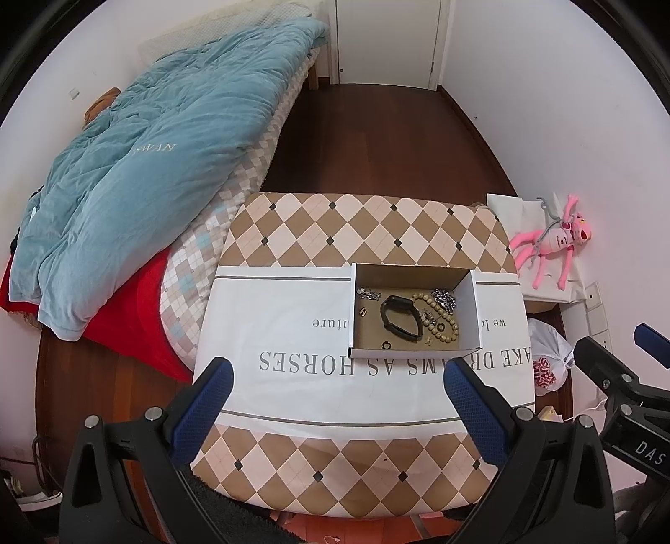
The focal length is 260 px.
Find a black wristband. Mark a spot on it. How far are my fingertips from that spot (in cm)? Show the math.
Where the fingertips would meet: at (336, 351), depth ~ 13.1 cm
Black wristband: at (396, 303), depth ~ 37.0 cm
Forward = object depth - fingertip depth = 37.0 - 13.1 = 23.9 cm
Right of the fingertips ~ 8.8 cm
Down from the fingertips ~ -0.7 cm
Total distance = sqrt(forward**2 + right**2 + down**2) = sqrt(23.9**2 + 8.8**2 + (-0.7)**2) = 25.5 cm
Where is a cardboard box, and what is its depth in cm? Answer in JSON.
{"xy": [401, 280], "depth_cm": 38.5}
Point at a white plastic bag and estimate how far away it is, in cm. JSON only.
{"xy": [550, 350], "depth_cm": 60.6}
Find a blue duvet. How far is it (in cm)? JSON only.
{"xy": [131, 182], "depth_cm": 32.0}
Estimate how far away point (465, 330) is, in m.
0.345
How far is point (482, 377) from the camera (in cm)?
34.0
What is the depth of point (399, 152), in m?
1.244
